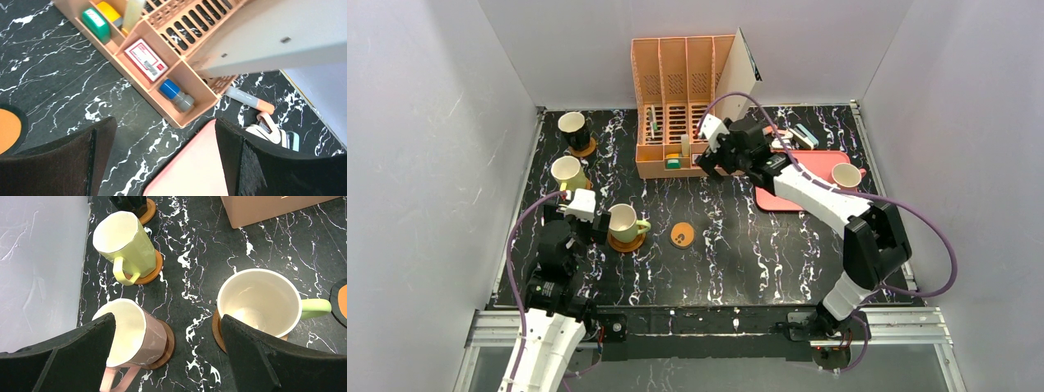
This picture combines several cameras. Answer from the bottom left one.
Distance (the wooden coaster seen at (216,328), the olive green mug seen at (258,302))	7 cm.
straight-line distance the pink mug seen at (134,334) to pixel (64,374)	20 cm.
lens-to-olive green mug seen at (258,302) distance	25 cm.
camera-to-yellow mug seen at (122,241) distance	28 cm.
